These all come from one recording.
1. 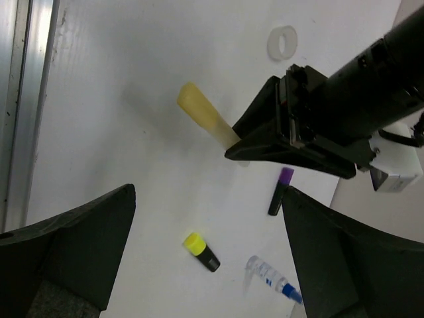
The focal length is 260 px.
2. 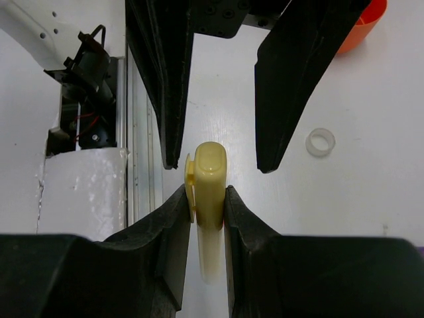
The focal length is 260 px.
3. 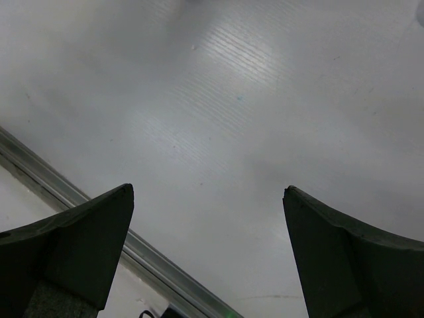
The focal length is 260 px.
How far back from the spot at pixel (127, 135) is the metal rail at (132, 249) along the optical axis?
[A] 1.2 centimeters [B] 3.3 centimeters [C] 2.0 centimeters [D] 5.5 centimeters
D
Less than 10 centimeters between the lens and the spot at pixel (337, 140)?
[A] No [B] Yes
A
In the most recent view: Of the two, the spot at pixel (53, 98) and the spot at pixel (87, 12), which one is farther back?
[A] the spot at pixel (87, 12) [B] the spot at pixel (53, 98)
B
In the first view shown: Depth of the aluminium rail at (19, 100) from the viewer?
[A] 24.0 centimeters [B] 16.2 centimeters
A
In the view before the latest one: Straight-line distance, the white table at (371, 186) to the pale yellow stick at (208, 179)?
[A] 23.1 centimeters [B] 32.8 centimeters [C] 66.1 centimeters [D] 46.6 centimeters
D
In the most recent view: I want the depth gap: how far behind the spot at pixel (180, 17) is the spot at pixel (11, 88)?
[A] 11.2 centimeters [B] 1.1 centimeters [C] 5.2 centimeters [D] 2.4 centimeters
A
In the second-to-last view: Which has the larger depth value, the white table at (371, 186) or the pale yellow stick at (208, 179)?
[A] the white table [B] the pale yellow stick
A
